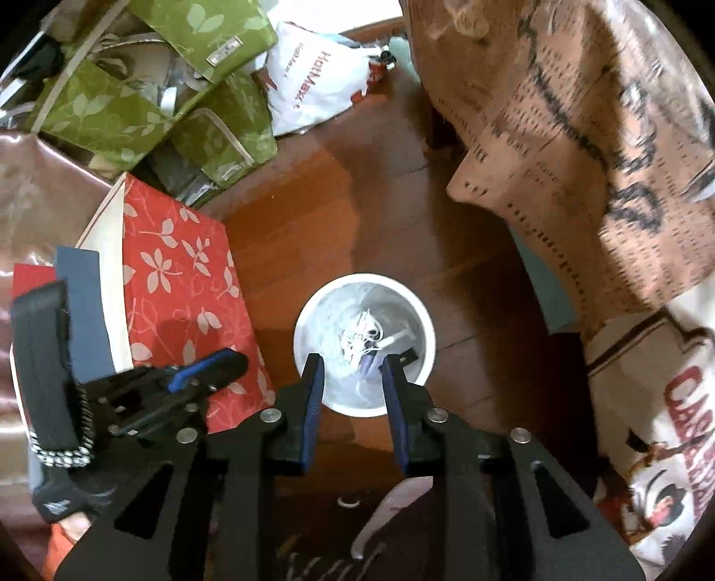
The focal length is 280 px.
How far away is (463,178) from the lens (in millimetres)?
187

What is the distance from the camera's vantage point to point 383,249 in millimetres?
545

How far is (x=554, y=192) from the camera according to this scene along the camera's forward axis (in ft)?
0.476

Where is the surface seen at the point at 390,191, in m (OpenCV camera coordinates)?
(0.088, -0.225, 0.558)

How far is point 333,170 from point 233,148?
10.21 inches

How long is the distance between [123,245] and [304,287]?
371 millimetres

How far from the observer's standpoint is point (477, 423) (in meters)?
0.445

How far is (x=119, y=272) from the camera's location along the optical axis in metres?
0.303

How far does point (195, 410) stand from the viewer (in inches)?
4.69

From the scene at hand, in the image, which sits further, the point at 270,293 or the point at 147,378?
the point at 270,293

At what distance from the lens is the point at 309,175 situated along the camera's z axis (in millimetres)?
619

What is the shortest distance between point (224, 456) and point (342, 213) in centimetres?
56.6

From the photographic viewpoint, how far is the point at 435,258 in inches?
20.25

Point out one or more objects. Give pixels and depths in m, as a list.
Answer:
- white plastic bag (313, 90): 0.535 m
- white razor (394, 338): 0.498 m

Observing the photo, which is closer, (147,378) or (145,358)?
(147,378)

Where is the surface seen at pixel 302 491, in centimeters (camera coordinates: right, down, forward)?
(-10.9, 45.1, 51.3)

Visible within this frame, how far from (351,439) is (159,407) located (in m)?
0.466

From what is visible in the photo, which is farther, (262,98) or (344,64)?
(262,98)
